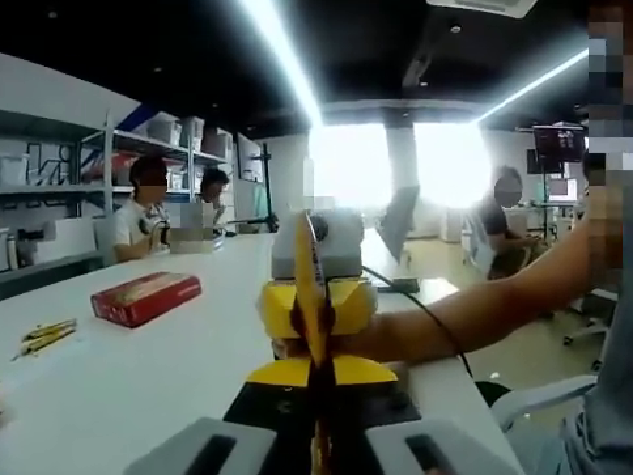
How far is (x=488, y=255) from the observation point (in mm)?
1755

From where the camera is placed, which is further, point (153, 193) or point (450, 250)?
point (450, 250)

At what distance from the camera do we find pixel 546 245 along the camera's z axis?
1446 millimetres

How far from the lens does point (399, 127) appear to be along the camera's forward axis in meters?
4.637

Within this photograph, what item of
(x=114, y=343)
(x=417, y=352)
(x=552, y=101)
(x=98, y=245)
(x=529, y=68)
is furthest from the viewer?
(x=552, y=101)

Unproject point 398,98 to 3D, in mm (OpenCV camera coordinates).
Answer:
(1356, -2332, 4086)

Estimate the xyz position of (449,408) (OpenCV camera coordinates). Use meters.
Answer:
(0.128, 0.172, 0.212)

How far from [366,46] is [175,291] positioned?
353.8 centimetres

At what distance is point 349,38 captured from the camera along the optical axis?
2.676m

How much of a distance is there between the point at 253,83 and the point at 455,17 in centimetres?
290.3

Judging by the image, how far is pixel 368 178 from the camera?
4.715m

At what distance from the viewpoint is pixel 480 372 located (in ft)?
4.182

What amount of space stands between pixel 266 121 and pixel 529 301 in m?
5.294

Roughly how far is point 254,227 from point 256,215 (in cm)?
19.1

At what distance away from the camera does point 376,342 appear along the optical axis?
0.959ft

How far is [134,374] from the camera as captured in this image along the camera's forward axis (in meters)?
0.280

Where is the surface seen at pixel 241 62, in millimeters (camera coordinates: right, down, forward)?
(-999, -2224, 2929)

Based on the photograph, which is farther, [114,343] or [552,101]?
[552,101]

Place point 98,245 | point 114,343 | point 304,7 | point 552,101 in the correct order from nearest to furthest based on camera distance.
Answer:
point 114,343
point 98,245
point 304,7
point 552,101

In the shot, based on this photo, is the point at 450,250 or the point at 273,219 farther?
the point at 450,250

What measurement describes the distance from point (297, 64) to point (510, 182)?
2.786 m

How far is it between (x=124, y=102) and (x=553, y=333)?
5023mm

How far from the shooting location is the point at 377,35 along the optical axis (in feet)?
8.503
